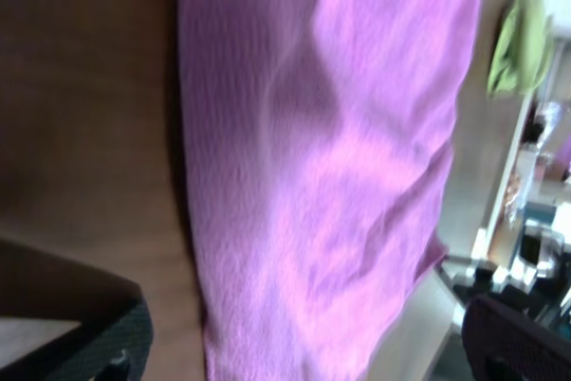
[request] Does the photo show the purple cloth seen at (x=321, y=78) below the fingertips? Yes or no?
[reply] No.
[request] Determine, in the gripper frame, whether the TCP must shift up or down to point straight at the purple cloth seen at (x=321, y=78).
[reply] Up.
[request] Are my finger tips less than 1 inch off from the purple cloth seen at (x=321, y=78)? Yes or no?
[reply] No.
